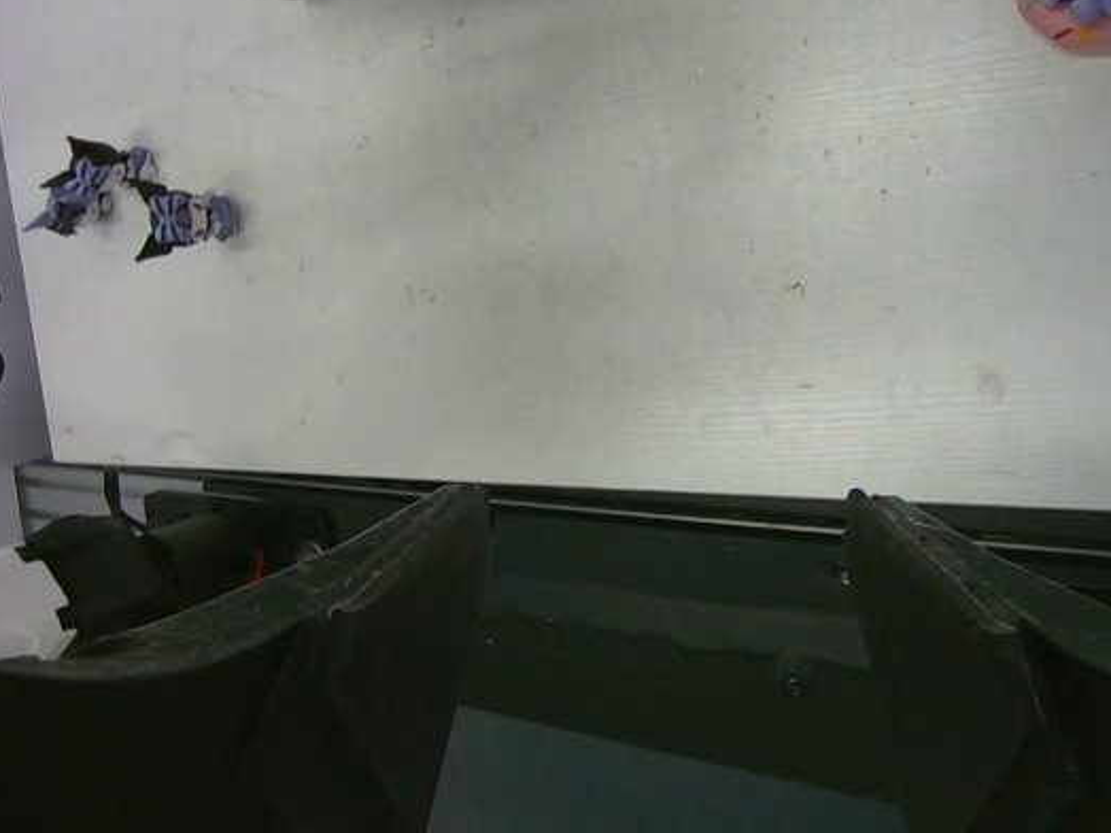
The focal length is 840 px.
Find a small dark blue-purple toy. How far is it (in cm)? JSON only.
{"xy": [187, 217], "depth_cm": 54.3}
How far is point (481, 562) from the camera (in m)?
0.116
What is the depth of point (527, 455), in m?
0.495
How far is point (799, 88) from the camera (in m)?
0.395
